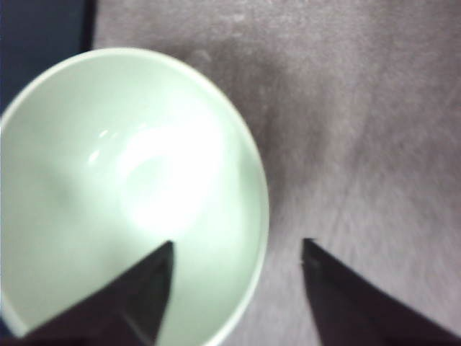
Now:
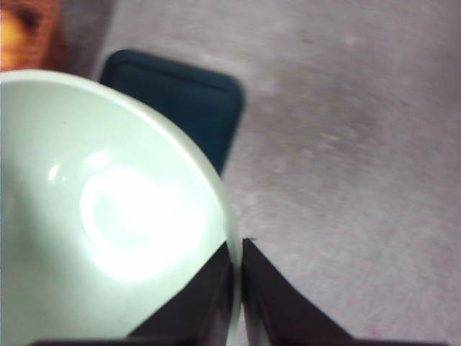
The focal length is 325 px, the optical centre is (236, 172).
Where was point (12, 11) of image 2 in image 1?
out of view
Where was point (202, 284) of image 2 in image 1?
on the gripper
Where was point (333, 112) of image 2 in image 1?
out of view
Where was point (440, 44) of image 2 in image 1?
out of view
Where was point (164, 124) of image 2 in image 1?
moved
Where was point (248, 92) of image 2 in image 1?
out of view
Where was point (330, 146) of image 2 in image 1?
[233, 35]
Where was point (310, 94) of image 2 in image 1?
out of view
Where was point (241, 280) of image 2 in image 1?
on the gripper
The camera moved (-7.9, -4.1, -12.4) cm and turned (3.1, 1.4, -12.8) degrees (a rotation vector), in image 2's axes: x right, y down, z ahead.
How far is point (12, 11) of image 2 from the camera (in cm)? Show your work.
In image 1: out of view, so can't triangulate
Depth ≈ 32.9 cm
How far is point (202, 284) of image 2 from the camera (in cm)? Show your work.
In image 1: it moves with the camera, so can't triangulate
Depth ≈ 9.0 cm
